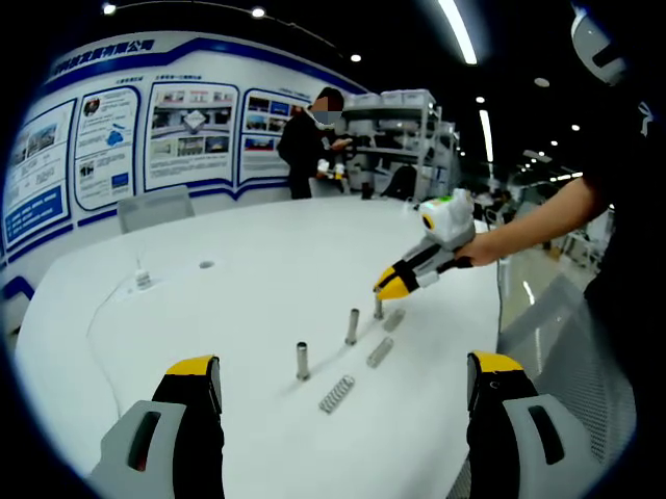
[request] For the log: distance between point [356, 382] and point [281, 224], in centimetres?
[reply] 70.6
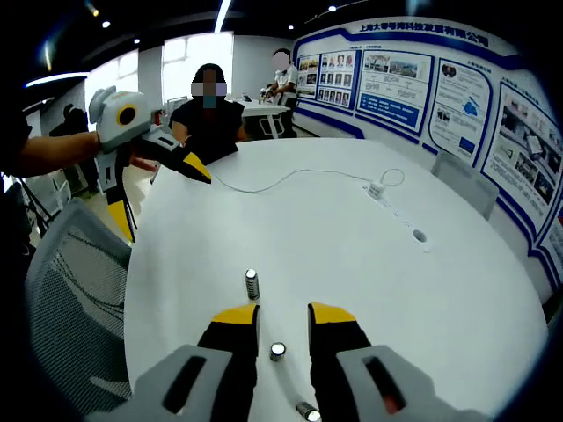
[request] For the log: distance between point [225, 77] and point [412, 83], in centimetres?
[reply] 382.0
